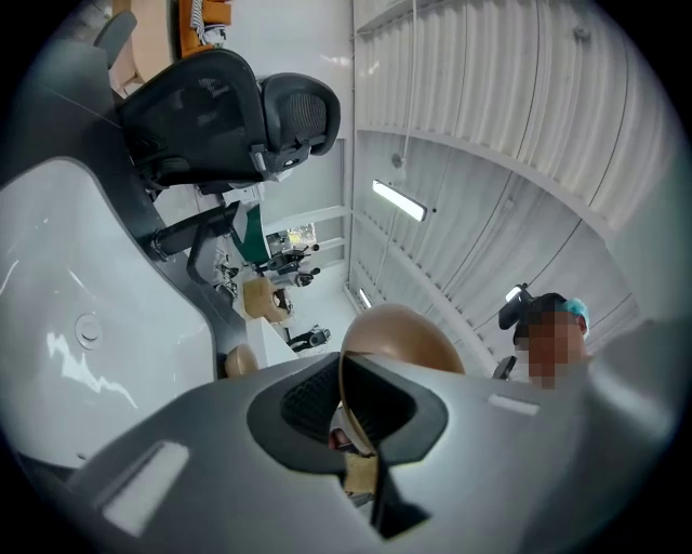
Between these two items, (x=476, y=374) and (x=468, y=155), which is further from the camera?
(x=476, y=374)

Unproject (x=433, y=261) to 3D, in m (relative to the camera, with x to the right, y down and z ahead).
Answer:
(1.373, -0.159, 2.271)

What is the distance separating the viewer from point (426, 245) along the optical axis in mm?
2303

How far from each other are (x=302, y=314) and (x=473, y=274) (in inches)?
174.64

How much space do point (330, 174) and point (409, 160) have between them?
1812mm

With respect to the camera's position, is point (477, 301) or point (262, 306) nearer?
point (477, 301)

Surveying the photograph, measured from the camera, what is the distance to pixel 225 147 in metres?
0.316

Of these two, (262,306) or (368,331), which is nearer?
(368,331)

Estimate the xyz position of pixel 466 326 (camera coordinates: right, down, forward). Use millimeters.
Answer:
(1711, 748, 1865)

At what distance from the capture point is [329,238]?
4371mm

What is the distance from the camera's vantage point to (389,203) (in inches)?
110.61

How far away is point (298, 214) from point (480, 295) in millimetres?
3690

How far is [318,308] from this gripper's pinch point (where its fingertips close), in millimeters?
5101

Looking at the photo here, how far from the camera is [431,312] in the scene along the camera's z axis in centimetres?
255.7

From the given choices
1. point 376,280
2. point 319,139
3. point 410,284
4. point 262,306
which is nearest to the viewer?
point 319,139

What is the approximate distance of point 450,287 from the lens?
81.73 inches

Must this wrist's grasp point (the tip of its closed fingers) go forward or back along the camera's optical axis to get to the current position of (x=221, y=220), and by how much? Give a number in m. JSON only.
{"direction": "forward", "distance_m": 0.122}

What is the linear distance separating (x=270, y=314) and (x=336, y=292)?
3.039m

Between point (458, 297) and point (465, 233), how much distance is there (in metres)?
0.889

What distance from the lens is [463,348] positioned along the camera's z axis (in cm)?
200.9

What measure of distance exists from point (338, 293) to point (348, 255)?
1381mm

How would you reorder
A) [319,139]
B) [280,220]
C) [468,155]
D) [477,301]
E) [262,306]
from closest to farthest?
[319,139] → [468,155] → [477,301] → [262,306] → [280,220]

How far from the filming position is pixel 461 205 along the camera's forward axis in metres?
1.565

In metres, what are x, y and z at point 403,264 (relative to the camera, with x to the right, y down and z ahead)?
(1.082, -0.128, 2.745)

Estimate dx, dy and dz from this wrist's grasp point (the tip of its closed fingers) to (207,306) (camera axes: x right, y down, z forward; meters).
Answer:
(-0.348, 0.035, 0.230)

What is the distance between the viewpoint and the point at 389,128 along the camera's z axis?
6.151 ft

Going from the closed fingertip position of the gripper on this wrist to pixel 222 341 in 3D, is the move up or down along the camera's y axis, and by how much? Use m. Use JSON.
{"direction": "down", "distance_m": 0.131}
